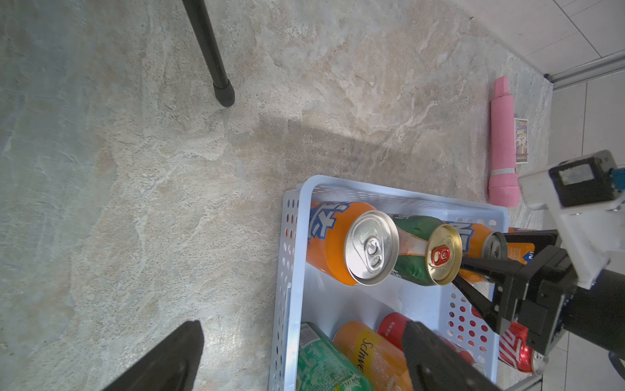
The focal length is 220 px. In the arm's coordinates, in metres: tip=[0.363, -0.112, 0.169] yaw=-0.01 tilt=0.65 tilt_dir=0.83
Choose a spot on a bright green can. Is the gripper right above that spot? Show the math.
Bright green can: at (430, 242)
Spot straight below the gripper: (238, 256)
Error right in the picture ≈ 0.146 m
Error up in the picture ≈ 0.018 m
Picture right, in the arm's axes = (cos(yaw), sin(yaw)) = (cos(-0.01), sin(-0.01)) = (1.000, -0.010)
Picture up, in the arm's axes = (-sin(yaw), cos(yaw)) = (0.010, 1.000)
Move = error right × picture right + error up × picture up = 0.146 × (1.000, -0.010) + 0.018 × (0.010, 1.000) = (0.146, 0.017) m
New position = tip + move = (0.363, -0.112) + (0.146, 0.017) = (0.509, -0.095) m
Length of the move = √(0.146² + 0.017²) = 0.147 m
Lined up (within 0.02 m)? 0.147 ≥ 0.02, so no
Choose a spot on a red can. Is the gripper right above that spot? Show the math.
Red can: at (517, 354)
Spot straight below the gripper: (238, 256)
Error right in the picture ≈ 0.374 m
Error up in the picture ≈ -0.151 m
Picture right, in the arm's axes = (cos(yaw), sin(yaw)) = (cos(-0.01), sin(-0.01)) = (1.000, -0.010)
Picture up, in the arm's axes = (-sin(yaw), cos(yaw)) = (0.010, 1.000)
Move = error right × picture right + error up × picture up = 0.374 × (1.000, -0.010) + (-0.151) × (0.010, 1.000) = (0.372, -0.155) m
New position = tip + move = (0.363, -0.112) + (0.372, -0.155) = (0.735, -0.267) m
Length of the move = √(0.372² + (-0.155)²) = 0.403 m
Lined up (within 0.02 m)? 0.403 ≥ 0.02, so no
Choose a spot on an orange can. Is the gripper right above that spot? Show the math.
Orange can: at (352, 250)
Spot straight below the gripper: (238, 256)
Error right in the picture ≈ 0.061 m
Error up in the picture ≈ 0.019 m
Picture right, in the arm's axes = (cos(yaw), sin(yaw)) = (cos(-0.01), sin(-0.01)) = (1.000, -0.010)
Picture up, in the arm's axes = (-sin(yaw), cos(yaw)) = (0.010, 1.000)
Move = error right × picture right + error up × picture up = 0.061 × (1.000, -0.010) + 0.019 × (0.010, 1.000) = (0.061, 0.018) m
New position = tip + move = (0.363, -0.112) + (0.061, 0.018) = (0.424, -0.094) m
Length of the move = √(0.061² + 0.018²) = 0.064 m
Lined up (within 0.02 m)? 0.064 ≥ 0.02, so no
